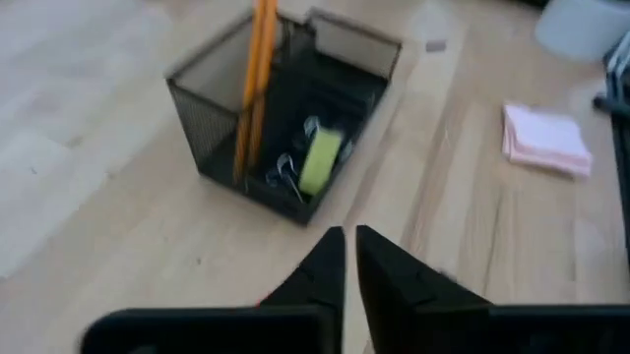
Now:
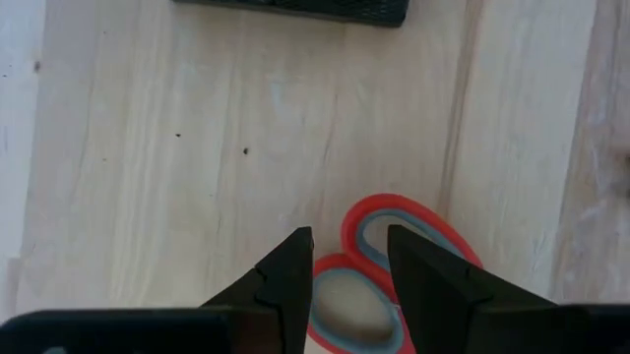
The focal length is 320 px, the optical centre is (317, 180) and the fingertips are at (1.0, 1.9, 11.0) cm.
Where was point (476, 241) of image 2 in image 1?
out of view
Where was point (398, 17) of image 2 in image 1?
[306, 219]
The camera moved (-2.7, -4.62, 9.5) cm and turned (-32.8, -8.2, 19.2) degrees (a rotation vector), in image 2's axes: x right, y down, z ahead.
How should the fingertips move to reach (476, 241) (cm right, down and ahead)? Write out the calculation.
Match in image 1: out of view, so can't triangulate
Estimated depth ≈ 13.1 cm
Right of the camera = (x − centre x) × depth ÷ focal length = (476 − 317) × 13.1 ÷ 320 = 6.5 cm
Down from the camera = (y − centre y) × depth ÷ focal length = (241 − 180) × 13.1 ÷ 320 = 2.5 cm
Offset = (right, down, depth) − fingertips = (6.5, 2.5, 13.1) − (1.0, 1.9, 11.0) = (5.5, 0.6, 2.1) cm
Between the fingers? no
